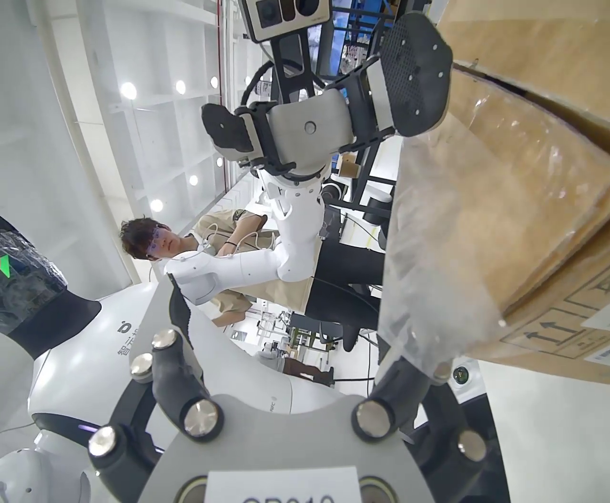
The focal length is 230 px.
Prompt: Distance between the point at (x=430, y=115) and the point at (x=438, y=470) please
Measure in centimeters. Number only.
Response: 15.1

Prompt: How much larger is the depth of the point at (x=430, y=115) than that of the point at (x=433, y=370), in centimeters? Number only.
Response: 5.3

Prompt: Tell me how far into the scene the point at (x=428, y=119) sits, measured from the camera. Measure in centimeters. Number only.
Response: 12.2

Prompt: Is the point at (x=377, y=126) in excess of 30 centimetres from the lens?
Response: nope

